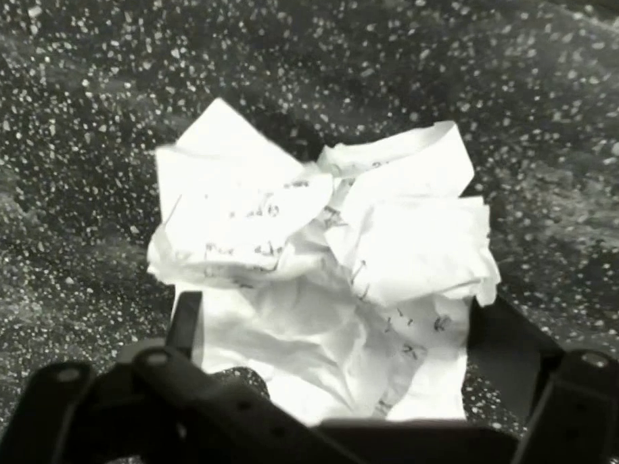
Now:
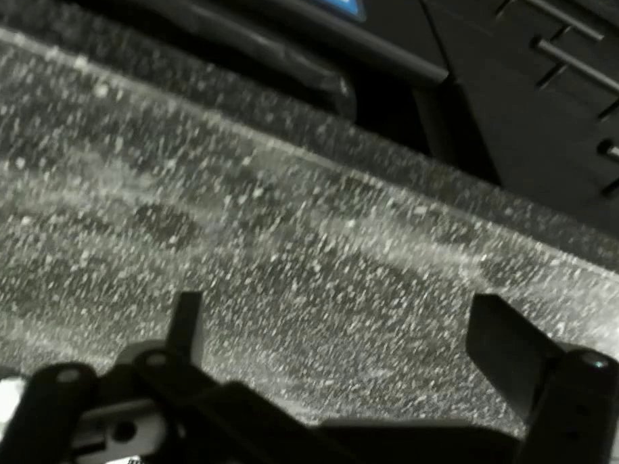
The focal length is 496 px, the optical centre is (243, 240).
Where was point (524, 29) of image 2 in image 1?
out of view
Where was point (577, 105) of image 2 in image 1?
out of view
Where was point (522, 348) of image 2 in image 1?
on the gripper
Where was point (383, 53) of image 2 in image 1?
out of view
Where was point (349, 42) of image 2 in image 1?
out of view
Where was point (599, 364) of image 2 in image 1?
on the gripper
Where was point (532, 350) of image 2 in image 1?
on the gripper
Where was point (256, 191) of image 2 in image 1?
out of view
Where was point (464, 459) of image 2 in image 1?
on the gripper
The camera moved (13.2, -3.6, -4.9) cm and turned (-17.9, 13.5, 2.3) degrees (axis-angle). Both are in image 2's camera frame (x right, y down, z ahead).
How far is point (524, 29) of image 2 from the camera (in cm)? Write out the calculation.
In image 1: out of view, so can't triangulate
Depth ≈ 52.0 cm
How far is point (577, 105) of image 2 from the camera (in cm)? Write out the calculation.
In image 1: out of view, so can't triangulate
Depth ≈ 44.9 cm
